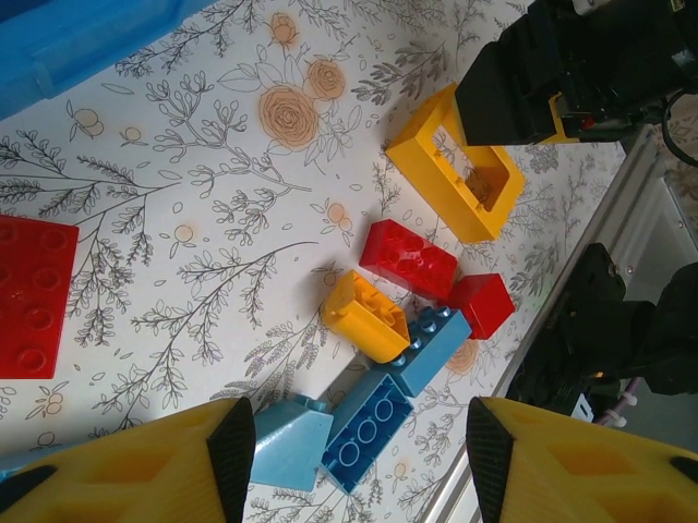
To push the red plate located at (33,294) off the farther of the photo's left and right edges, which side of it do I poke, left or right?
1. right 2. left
2.
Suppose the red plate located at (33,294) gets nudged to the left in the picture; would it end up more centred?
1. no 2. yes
1.
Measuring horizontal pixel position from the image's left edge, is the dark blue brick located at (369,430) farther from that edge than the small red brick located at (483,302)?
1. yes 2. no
2.
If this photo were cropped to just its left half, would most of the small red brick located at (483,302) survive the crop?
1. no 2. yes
1.
